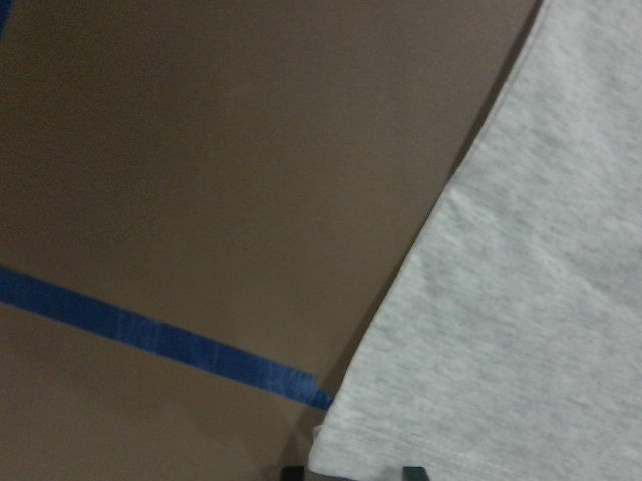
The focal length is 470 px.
<question>the depth at the spot at pixel (28, 393), in meters?</question>
<answer>0.138 m.</answer>
<question>What distance is the spot at pixel (373, 346) from the camera at, in meters?</question>
<answer>0.149 m.</answer>
<question>please estimate depth for the spot at pixel (283, 294)
(in meters)</question>
<answer>0.144 m.</answer>
<question>does the spot at pixel (111, 209) sit further than 0.07 m away from the lens</question>
<answer>Yep.</answer>
